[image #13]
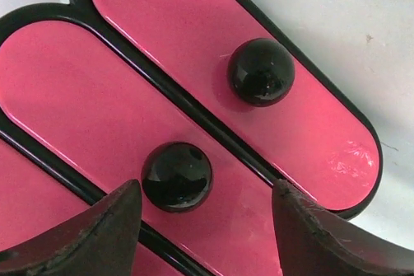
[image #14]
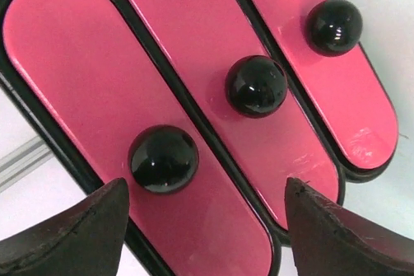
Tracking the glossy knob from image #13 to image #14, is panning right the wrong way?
yes
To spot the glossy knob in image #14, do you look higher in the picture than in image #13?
no
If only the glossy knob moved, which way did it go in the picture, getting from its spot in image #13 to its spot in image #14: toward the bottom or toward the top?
toward the bottom
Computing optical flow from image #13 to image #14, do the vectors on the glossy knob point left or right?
left
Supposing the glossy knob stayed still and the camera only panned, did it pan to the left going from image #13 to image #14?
no
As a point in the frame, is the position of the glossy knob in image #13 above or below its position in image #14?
above
